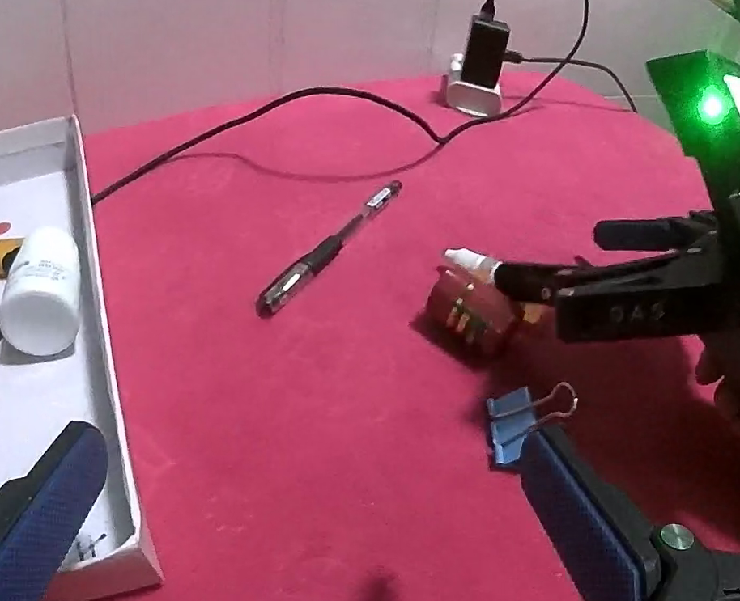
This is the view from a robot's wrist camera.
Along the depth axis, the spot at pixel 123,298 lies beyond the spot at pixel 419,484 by 0.05 metres.
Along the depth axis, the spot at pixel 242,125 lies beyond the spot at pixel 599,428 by 0.17 metres.
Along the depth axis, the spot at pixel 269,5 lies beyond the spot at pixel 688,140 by 0.24 metres.
